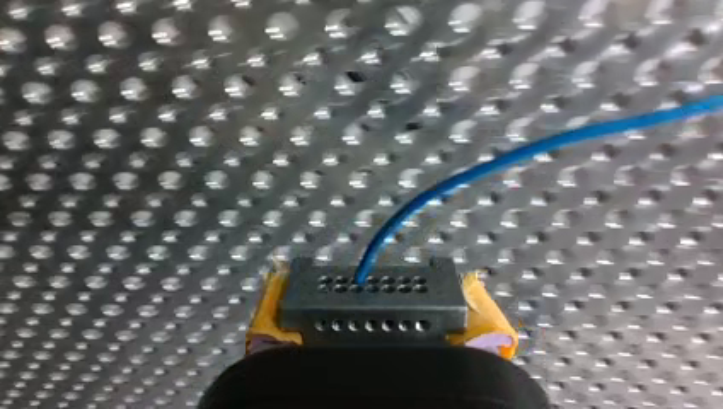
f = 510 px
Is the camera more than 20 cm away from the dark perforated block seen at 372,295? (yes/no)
no

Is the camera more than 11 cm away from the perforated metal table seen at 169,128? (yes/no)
yes

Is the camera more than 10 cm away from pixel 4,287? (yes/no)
yes

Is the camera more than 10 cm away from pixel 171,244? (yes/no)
yes

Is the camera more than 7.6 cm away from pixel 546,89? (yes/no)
yes

